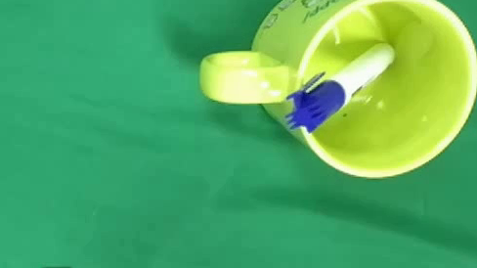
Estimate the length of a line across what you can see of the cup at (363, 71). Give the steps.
Physical size ≈ 11.9 cm
Edges: (266, 17), (462, 127)
Size in the image = √((462 - 266)² + (127 - 17)²) = 225 px
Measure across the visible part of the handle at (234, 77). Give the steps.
Physical size ≈ 4.6 cm
Edges: (200, 77), (294, 77)
Size in the image = 294 - 200 = 94 px
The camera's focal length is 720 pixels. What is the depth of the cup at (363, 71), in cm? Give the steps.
Distance from the camera = focal length · physical size / size in the image = 720 · 11.9 / 225 = 38.1 cm
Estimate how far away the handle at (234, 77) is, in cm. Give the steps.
Distance from the camera = focal length · physical size / size in the image = 720 · 4.6 / 94 = 35.2 cm
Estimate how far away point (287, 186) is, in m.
0.448
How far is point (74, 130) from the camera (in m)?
0.423
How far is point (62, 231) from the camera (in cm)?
44.4
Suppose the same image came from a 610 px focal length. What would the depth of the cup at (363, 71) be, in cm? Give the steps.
Distance from the camera = focal length · physical size / size in the image = 610 · 11.9 / 225 = 32.3 cm
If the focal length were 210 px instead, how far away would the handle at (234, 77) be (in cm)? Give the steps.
Distance from the camera = focal length · physical size / size in the image = 210 · 4.6 / 94 = 10.3 cm
